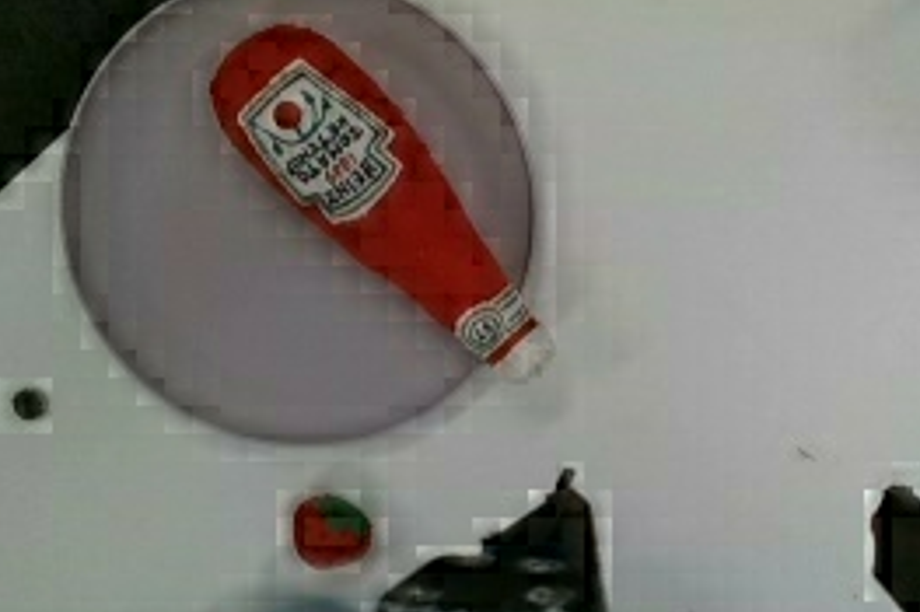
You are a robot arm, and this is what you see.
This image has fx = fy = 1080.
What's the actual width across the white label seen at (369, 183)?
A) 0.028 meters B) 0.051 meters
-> B) 0.051 meters
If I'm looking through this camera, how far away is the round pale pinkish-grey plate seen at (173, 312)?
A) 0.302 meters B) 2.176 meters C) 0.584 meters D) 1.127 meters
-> C) 0.584 meters
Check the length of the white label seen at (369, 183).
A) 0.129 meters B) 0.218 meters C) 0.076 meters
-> C) 0.076 meters
